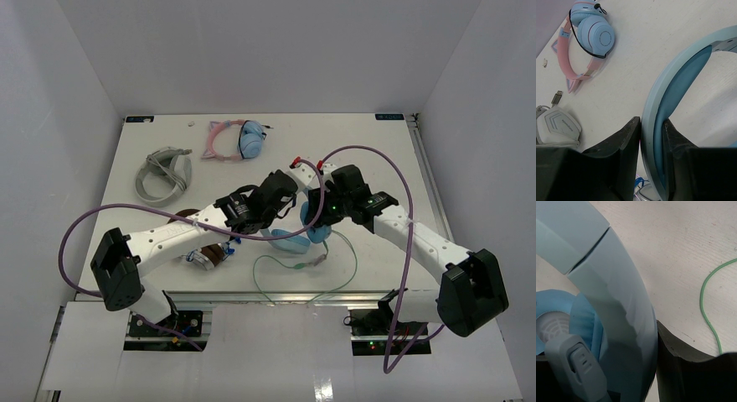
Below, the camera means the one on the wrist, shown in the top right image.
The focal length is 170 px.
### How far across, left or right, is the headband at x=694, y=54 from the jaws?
Probably 3 centimeters to the right.

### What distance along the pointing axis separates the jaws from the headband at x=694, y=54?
I'd say 2 centimeters.

